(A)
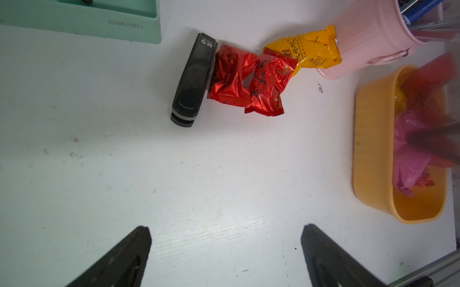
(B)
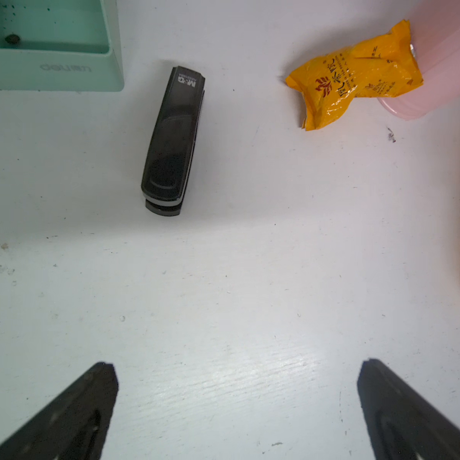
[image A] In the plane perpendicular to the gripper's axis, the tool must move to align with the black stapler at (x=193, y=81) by 0.038 m to the left and 0.063 m up.
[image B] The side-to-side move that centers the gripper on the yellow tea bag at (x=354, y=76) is 0.096 m to the right.
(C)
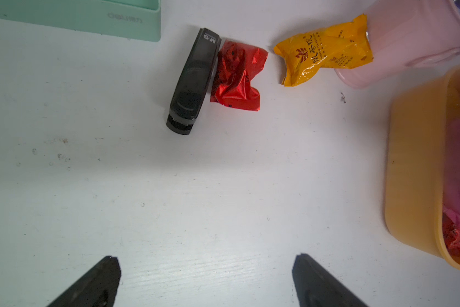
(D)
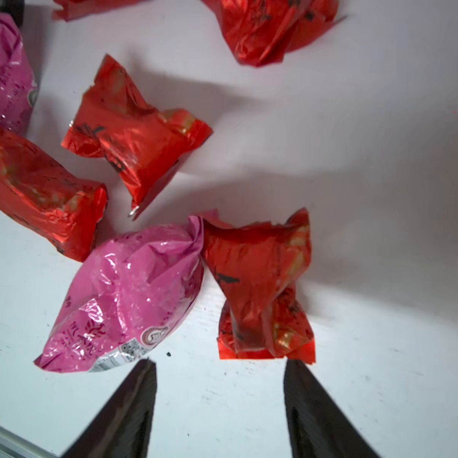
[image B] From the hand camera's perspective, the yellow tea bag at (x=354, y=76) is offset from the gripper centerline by 0.096 m up.
